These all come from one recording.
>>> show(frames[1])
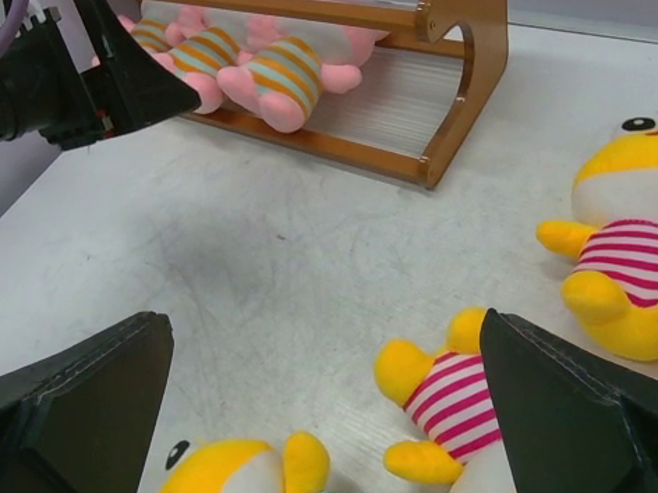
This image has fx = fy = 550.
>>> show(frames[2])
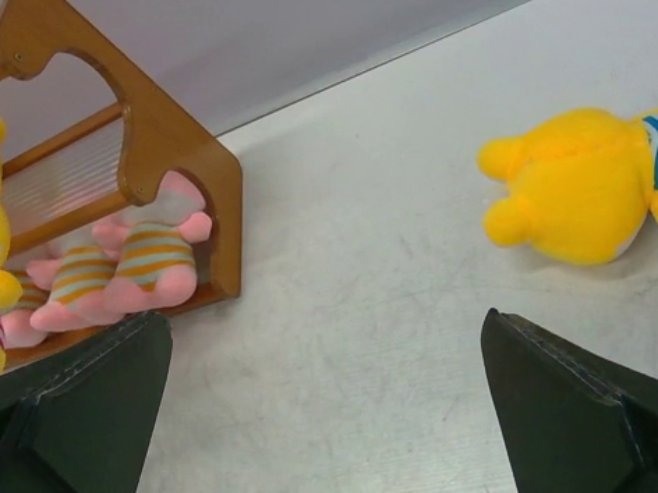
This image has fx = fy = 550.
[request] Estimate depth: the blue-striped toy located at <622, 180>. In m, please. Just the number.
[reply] 0.371
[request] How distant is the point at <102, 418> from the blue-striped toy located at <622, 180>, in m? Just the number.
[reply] 0.368
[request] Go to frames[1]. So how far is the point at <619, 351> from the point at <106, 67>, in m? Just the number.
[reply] 0.402
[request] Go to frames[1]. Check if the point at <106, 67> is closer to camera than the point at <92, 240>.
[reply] yes
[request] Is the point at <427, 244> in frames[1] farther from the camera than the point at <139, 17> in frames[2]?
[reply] no
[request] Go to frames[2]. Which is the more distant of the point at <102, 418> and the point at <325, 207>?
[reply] point at <325, 207>
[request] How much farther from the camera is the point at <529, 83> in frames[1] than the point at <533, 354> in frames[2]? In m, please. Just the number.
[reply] 0.451
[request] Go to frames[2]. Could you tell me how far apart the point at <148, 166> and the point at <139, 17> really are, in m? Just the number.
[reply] 0.207
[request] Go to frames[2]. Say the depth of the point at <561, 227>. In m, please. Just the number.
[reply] 0.390
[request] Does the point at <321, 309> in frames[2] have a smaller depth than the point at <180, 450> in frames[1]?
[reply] no
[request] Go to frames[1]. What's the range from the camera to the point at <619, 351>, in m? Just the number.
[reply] 0.370
